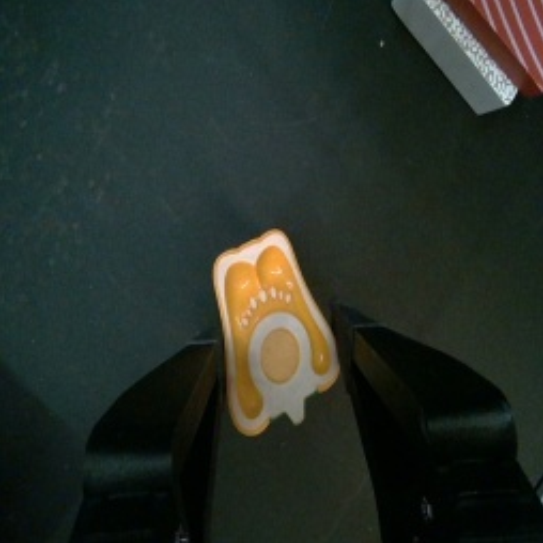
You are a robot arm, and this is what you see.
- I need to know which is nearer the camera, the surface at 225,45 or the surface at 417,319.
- The surface at 225,45.
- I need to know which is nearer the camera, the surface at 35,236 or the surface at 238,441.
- The surface at 35,236.
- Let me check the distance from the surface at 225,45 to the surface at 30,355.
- 12.6 cm.
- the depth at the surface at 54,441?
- 14.6 cm.
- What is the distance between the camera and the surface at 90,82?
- 13.0 cm.
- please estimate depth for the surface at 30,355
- 14.1 cm.
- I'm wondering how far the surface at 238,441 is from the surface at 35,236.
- 10.9 cm.
